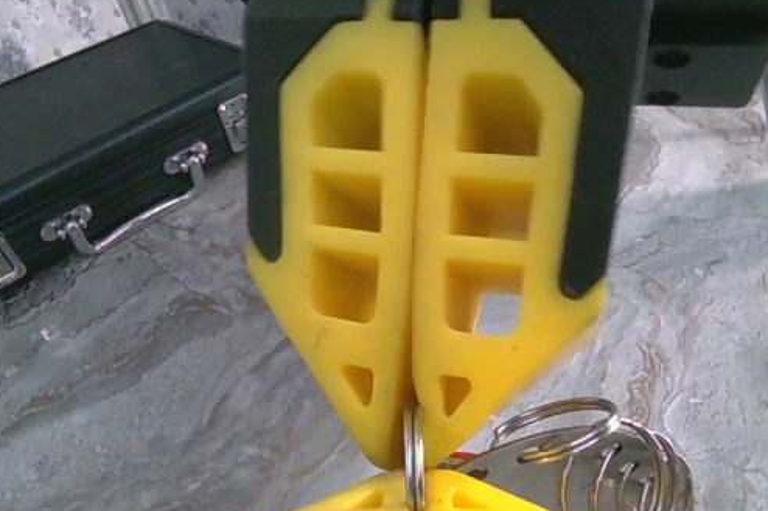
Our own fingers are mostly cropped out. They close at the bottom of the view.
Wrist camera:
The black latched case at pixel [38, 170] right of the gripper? nope
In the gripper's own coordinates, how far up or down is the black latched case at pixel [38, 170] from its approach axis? down: 1.4 inches
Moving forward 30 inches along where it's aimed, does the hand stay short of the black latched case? nope
